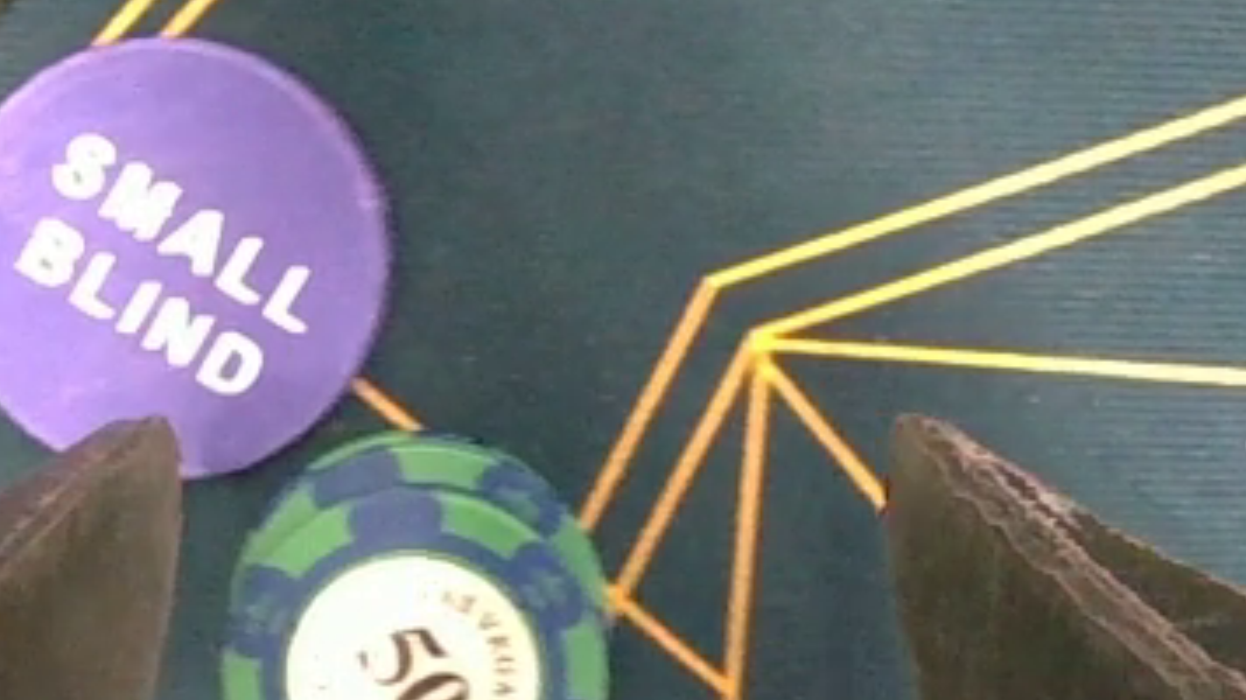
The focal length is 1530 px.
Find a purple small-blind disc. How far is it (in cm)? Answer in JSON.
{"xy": [166, 211], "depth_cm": 16.2}
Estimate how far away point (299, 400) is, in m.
0.164
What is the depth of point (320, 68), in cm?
16.5
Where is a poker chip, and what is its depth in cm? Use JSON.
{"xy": [414, 652], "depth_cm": 15.8}
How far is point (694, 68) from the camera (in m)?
0.164
